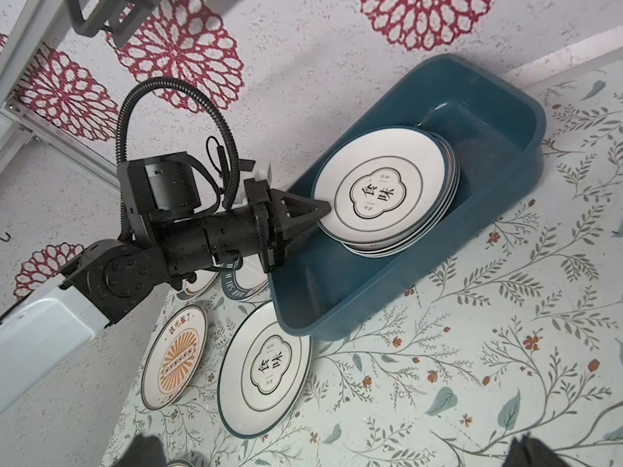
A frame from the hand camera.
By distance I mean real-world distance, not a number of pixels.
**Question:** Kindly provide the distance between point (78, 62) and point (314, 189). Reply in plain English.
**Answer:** That's roughly 443 millimetres.

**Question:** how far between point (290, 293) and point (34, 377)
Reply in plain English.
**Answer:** Around 264 millimetres, point to point.

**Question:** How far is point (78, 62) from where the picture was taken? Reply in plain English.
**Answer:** 638 millimetres or so.

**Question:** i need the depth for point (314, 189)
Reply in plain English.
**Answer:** Depth: 543 millimetres.

